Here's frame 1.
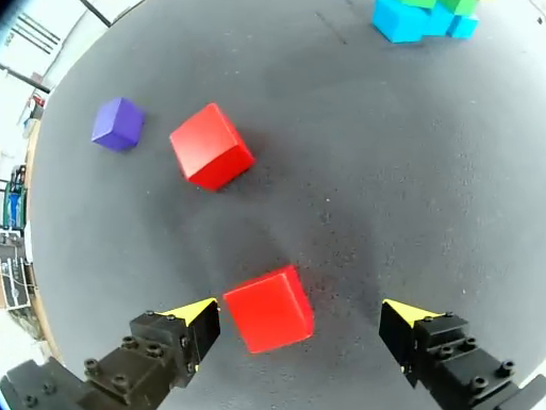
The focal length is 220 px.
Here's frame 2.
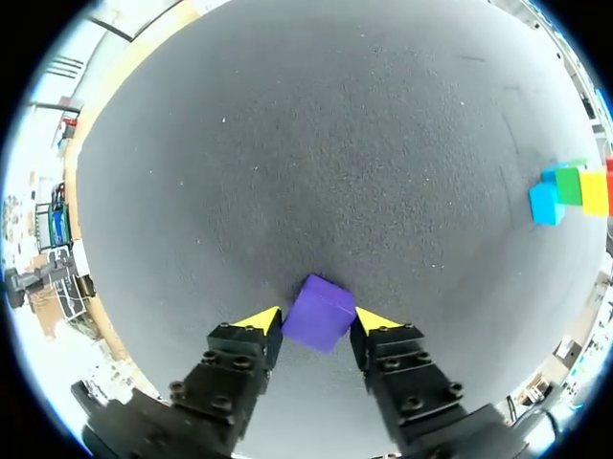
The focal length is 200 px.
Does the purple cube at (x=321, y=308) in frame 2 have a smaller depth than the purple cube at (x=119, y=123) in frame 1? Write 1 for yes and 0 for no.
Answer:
1
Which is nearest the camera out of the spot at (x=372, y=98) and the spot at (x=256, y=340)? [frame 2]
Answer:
The spot at (x=256, y=340).
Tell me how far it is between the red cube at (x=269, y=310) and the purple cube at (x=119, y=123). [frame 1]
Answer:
15.4 cm.
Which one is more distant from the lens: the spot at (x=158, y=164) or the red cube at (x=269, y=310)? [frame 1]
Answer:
The spot at (x=158, y=164).
